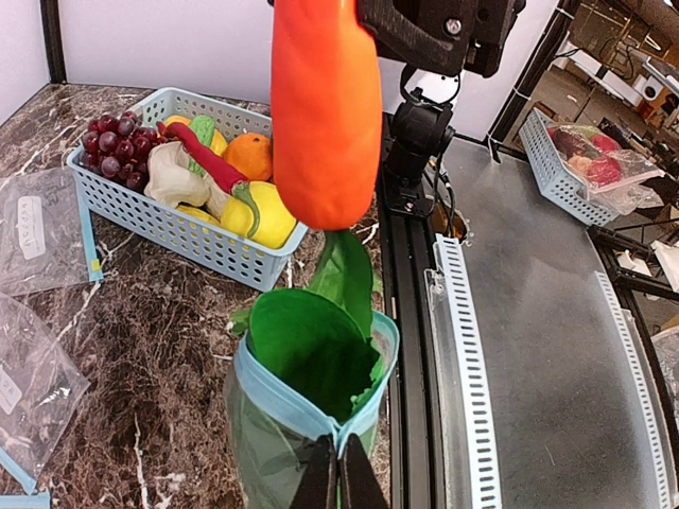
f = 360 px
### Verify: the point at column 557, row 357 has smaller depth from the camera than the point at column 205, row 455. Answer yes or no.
No

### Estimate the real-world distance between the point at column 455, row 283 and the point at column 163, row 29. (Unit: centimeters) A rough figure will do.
71 cm

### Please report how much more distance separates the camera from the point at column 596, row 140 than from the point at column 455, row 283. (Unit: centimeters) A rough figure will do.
18 cm

